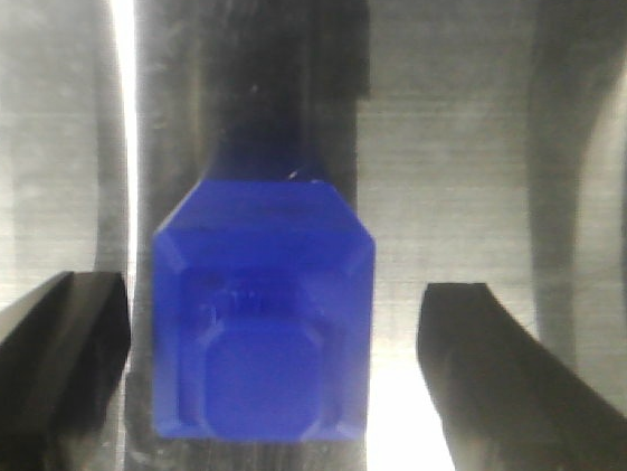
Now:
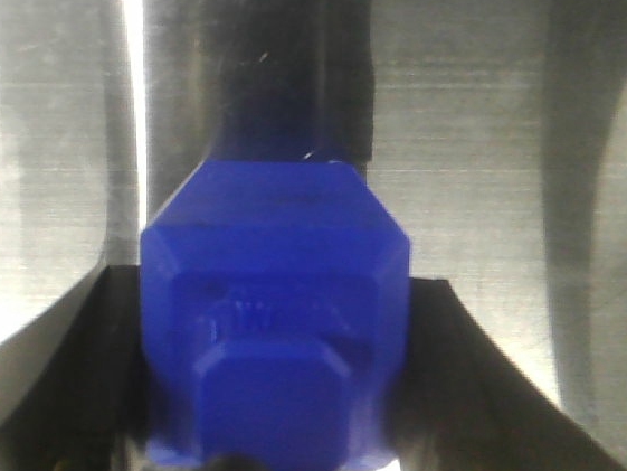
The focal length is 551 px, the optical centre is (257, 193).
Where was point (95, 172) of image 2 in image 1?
[104, 191]
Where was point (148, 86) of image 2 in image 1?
[149, 115]
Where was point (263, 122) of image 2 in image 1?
[253, 146]
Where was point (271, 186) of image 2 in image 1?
[261, 199]
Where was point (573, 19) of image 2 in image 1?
[518, 58]
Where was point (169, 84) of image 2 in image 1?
[170, 113]
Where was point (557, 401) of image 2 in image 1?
hidden
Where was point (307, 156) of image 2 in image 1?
[292, 176]
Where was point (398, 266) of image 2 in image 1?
[366, 262]
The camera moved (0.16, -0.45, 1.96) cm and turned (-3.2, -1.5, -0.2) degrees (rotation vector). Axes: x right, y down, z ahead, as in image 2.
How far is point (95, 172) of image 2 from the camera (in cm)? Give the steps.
Match in image 1: (104, 191)
Lens distortion: small
Without the rotation = (104, 191) rotated by (3.2, 1.5, 0.2) degrees = (119, 160)
Shift in x = 119 − 95 = 24 px
Pixels from centre = 119 − 257 = -138 px
Depth = (focal length × move right − pixels from centre × move ahead) ÷ shift = (551 × 0.16 − (-138) × 1.96) ÷ 24 = (88.16 − (-270.48)) ÷ 24 = 358.64 ÷ 24 = 14.9 cm
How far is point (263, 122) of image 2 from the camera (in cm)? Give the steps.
Match in image 1: (253, 146)
Lens distortion: small
Without the rotation = (253, 146) rotated by (3.2, 1.5, 0.2) degrees = (268, 115)
Shift in y = 115 − 122 = -7 px, too small to triangulate
Depth by eye ≈ 14.9 cm
